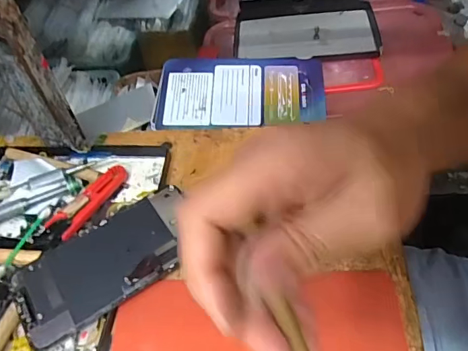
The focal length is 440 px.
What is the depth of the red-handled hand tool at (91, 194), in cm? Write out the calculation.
Edges: (43, 229), (121, 165)
True span across the view ≈ 9.0 cm
Apparent span = sqrt((121 - 43)^2 + (229 - 165)^2) = 101 px
Depth = focal length * true span / apparent span = 440 * 9.0 / 101 = 39.2 cm
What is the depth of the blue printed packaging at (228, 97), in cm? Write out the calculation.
Edges: (156, 94), (325, 90)
True span across the view ≈ 18.9 cm
Apparent span = sqrt((325 - 156)^2 + (94 - 90)^2) = 169 px
Depth = focal length * true span / apparent span = 440 * 18.9 / 169 = 49.2 cm
